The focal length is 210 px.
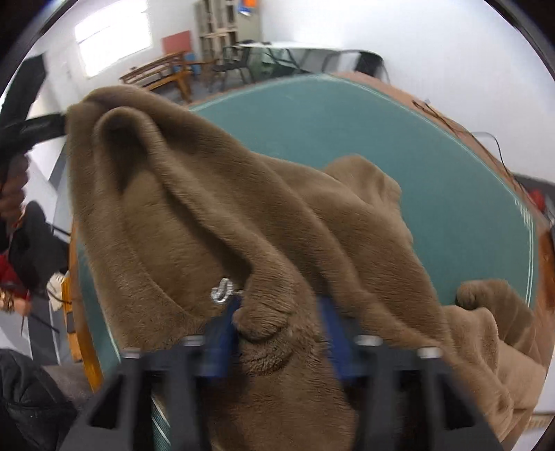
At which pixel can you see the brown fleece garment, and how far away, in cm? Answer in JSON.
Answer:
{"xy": [242, 215], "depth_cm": 10.4}

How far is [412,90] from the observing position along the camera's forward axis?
125.4 cm

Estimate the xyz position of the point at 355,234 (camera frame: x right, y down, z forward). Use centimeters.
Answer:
(3.7, -0.5, 10.2)

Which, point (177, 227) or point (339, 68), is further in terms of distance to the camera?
point (339, 68)

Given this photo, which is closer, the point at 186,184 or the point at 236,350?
the point at 236,350

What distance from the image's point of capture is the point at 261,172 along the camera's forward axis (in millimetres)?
106

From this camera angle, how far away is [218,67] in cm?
188.8

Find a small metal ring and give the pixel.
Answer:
[222, 291]

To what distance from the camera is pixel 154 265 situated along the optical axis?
94 mm

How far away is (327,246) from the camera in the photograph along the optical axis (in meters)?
0.096

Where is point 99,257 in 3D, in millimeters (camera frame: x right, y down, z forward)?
(-100, 7, 86)

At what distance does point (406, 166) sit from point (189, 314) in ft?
1.064

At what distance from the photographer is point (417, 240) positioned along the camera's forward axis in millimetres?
197

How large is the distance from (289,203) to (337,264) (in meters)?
0.037

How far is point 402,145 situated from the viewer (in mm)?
295

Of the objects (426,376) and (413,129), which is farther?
(413,129)

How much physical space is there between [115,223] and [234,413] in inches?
4.61

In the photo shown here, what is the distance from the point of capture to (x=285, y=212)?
0.100 m

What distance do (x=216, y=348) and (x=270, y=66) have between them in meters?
3.314
